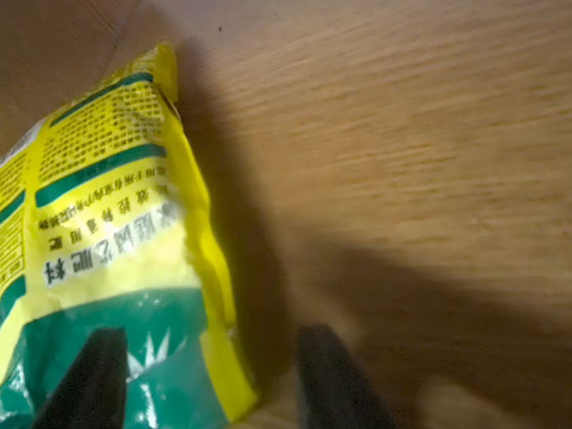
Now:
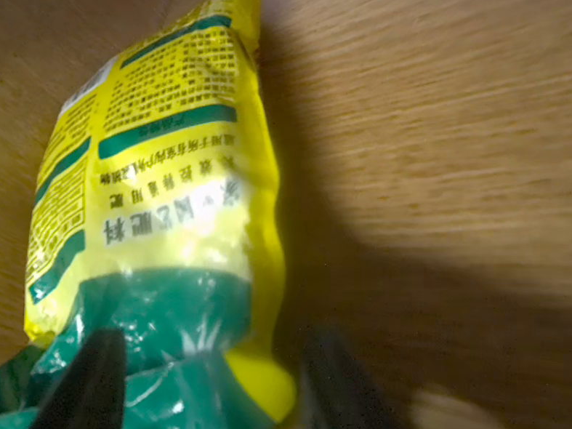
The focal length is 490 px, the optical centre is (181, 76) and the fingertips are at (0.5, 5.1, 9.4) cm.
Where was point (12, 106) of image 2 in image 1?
out of view
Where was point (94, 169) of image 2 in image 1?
[32, 217]
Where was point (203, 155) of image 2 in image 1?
[139, 187]
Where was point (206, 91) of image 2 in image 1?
[136, 134]
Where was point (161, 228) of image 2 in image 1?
[102, 261]
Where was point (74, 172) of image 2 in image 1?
[9, 225]
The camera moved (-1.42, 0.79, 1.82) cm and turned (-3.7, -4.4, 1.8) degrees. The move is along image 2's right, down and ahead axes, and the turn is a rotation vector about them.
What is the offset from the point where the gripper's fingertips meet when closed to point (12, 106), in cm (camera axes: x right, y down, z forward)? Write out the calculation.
Same point in image 1: out of view, so can't triangulate
Estimated depth ≈ 21.5 cm
Right of the camera = (x − centre x) × depth / focal length = (12 − 181) × 21.5 / 490 = -7.4 cm
Down from the camera = (y − centre y) × depth / focal length = (106 − 76) × 21.5 / 490 = 1.3 cm
Offset = (right, down, depth) − fingertips = (-7.4, 1.3, 21.5) − (0.5, 5.1, 9.4) = (-7.9, -3.8, 12.1) cm
Between the fingers? no
